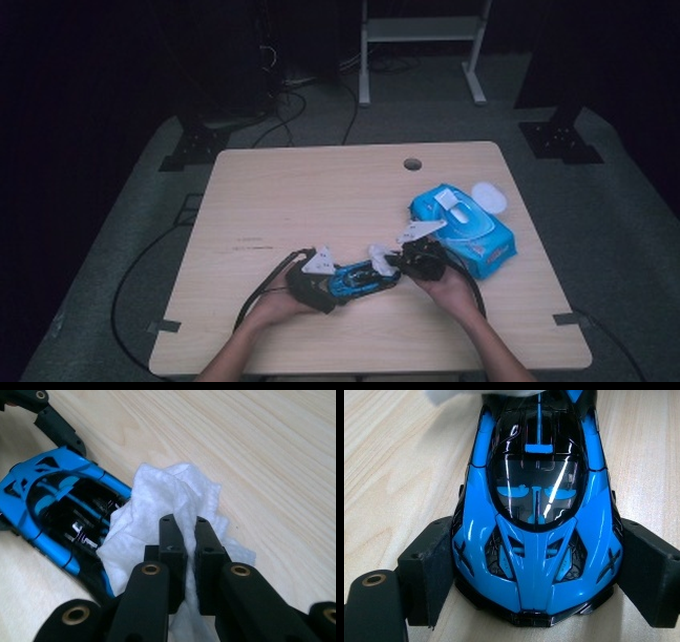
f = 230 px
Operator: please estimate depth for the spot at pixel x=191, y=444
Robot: 19.5 centimeters.
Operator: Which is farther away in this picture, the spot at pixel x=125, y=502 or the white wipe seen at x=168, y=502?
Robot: The spot at pixel x=125, y=502.
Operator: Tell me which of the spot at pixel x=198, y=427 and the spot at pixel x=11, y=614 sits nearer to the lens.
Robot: The spot at pixel x=11, y=614.
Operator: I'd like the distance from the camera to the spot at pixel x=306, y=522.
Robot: 16.3 centimeters.
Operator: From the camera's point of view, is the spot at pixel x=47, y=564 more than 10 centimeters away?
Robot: Yes.
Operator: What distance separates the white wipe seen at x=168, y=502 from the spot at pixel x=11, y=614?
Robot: 11.3 centimeters.
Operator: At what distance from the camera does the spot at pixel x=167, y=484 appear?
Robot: 9.4 centimeters.
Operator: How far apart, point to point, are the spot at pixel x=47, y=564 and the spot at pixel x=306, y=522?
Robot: 17.6 centimeters.
